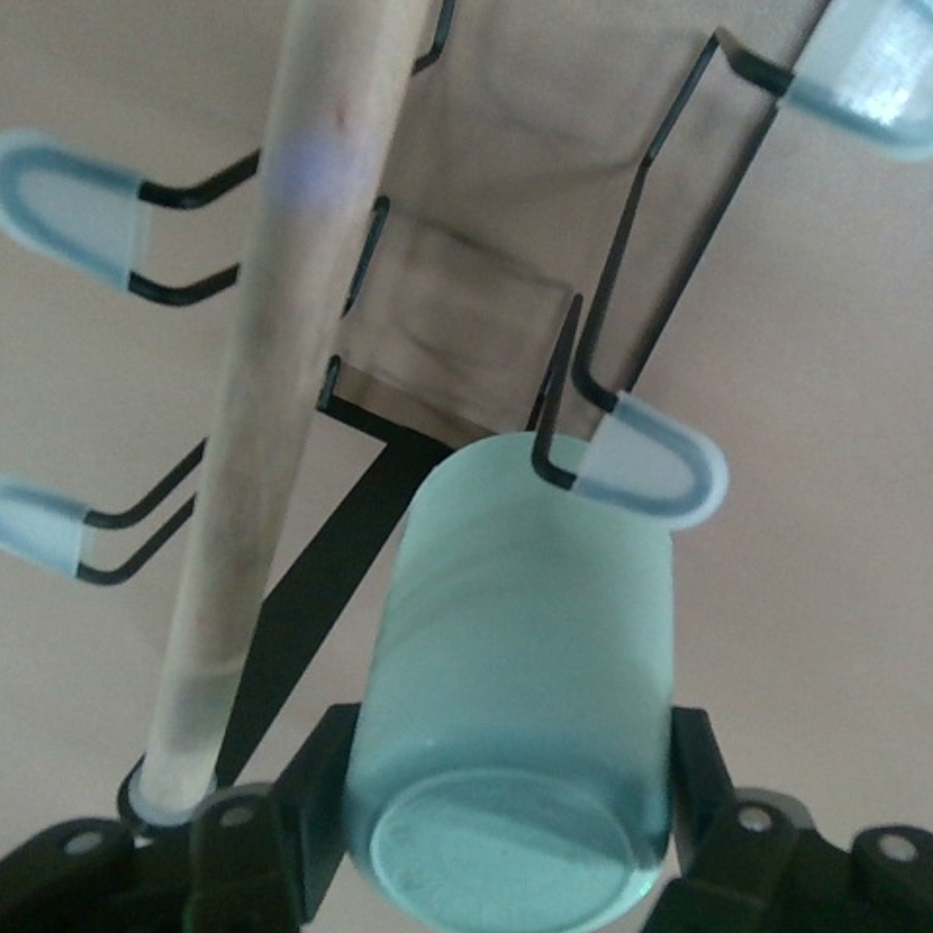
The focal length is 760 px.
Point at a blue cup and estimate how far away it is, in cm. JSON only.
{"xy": [504, 807], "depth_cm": 12.0}
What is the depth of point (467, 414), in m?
0.300
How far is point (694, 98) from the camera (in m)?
0.231
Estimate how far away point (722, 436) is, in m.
0.287
